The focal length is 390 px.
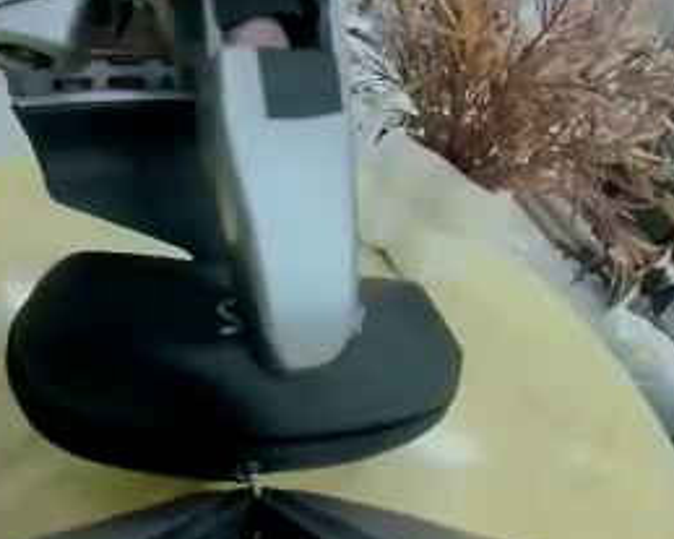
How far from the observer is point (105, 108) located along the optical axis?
11.8 cm

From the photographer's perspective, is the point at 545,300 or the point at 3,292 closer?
the point at 3,292

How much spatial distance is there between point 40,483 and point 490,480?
0.632ft

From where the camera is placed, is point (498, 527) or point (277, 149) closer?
point (277, 149)

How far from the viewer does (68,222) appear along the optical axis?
16.7 cm

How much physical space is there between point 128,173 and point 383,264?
18.5 centimetres

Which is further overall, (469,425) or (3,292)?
(469,425)

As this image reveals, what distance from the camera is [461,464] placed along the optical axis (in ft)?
0.579

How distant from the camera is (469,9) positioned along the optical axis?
0.593ft

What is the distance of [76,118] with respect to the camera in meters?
0.117

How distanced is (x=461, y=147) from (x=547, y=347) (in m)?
0.183

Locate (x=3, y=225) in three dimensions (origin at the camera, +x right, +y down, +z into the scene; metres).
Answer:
(-0.157, -0.024, 0.145)

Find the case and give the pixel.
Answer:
[131,378]

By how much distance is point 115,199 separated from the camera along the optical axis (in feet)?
0.438

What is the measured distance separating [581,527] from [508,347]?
0.127 m

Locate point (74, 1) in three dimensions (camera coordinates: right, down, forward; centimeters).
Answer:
(-6.4, -7.1, 7.6)

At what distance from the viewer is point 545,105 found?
0.186 m

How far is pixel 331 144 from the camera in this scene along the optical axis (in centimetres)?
8.8
